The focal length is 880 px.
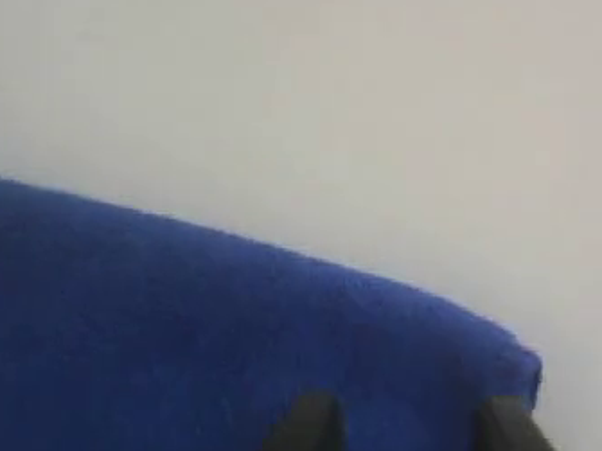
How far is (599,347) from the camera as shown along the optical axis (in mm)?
160

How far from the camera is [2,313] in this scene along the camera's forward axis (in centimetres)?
18.0

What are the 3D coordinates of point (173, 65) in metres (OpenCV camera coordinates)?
(-0.028, -0.036, 0.203)

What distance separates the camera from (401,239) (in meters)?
0.177

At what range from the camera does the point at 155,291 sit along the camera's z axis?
17.3 cm

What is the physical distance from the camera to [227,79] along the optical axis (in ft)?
0.652

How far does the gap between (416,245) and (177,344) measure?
50 mm

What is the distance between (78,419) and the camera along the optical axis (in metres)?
0.169

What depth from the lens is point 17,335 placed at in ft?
0.584

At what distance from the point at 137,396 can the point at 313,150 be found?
6.1cm

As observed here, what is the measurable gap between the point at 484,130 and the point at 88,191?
0.086m

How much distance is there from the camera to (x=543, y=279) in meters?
0.167

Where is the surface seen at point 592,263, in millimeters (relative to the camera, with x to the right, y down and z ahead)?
(56, 7, 165)

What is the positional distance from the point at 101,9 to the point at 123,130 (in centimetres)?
3.2

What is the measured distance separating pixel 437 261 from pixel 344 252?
0.019 metres

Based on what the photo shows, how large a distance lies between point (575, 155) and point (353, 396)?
6.5cm

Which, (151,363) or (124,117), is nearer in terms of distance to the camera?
(151,363)

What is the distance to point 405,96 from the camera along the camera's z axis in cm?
18.6

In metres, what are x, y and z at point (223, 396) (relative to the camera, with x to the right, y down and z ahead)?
(-0.014, 0.031, 0.163)

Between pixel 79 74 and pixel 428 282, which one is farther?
pixel 79 74
